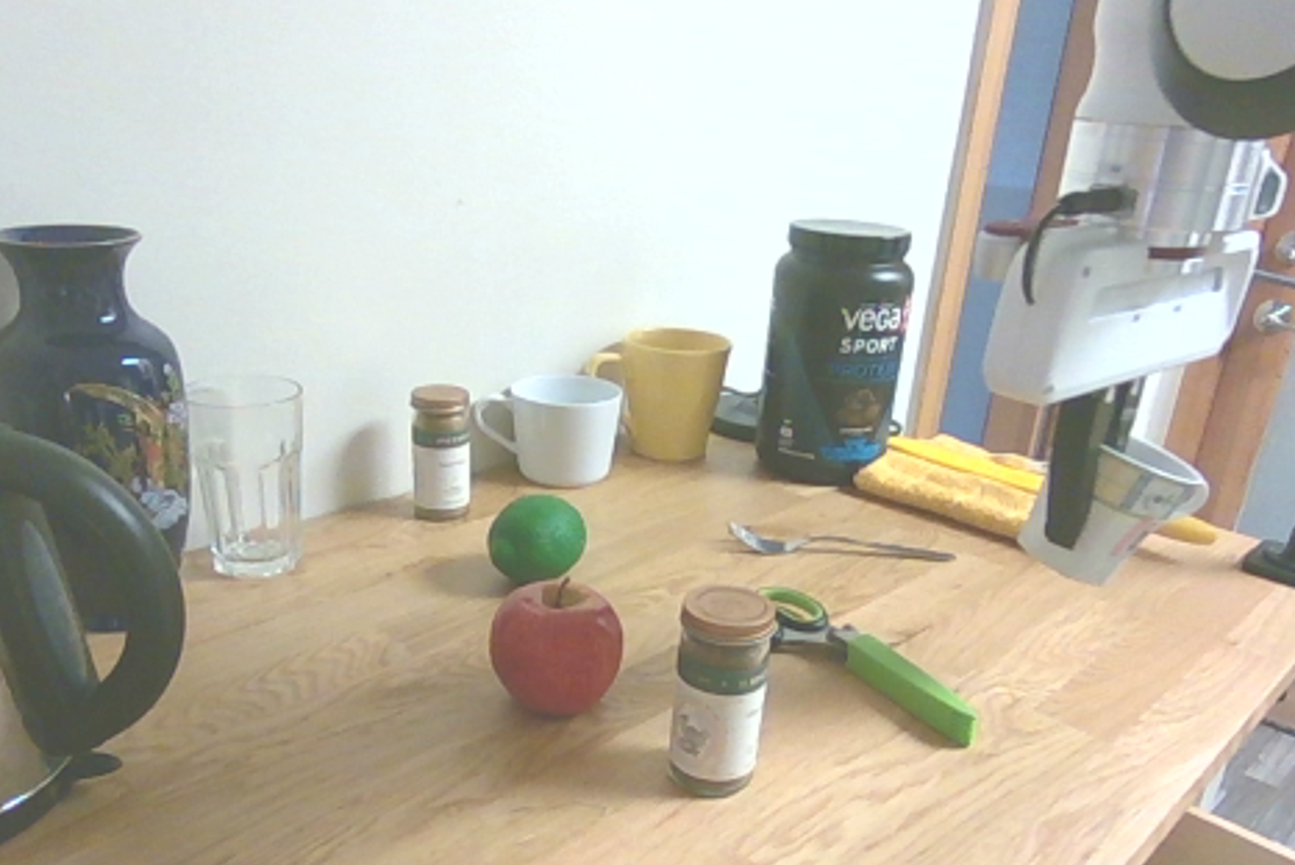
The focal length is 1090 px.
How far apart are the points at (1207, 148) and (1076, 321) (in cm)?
9.4
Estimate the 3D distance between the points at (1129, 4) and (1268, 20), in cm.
13.7
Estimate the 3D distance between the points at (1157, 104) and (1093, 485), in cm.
19.9
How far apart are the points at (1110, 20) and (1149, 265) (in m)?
0.116
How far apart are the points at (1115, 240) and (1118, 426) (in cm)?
12.3
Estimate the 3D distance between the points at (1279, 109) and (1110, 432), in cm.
22.2
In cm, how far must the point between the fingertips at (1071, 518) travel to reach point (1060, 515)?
0.9
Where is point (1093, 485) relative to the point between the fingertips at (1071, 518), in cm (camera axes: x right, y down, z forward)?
0.2, -1.8, -2.4
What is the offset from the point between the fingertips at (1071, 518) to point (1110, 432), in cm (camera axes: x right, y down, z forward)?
0.5, -4.6, -3.5
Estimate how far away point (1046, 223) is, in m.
0.497
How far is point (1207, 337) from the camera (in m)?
0.609
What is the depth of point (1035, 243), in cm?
50.0
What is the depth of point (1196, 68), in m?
0.405
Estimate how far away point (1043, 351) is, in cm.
51.3
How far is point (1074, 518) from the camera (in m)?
0.619
